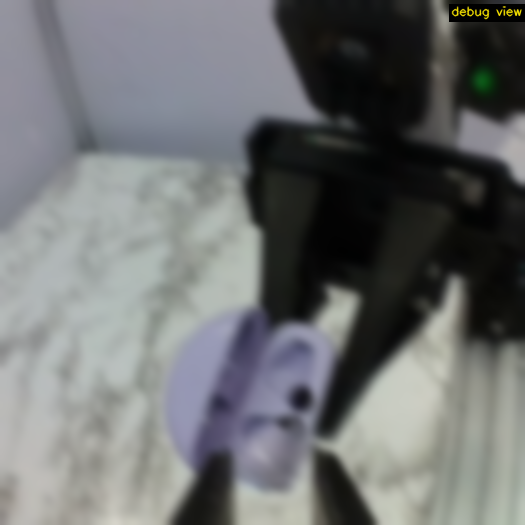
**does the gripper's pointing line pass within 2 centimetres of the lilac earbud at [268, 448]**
Yes

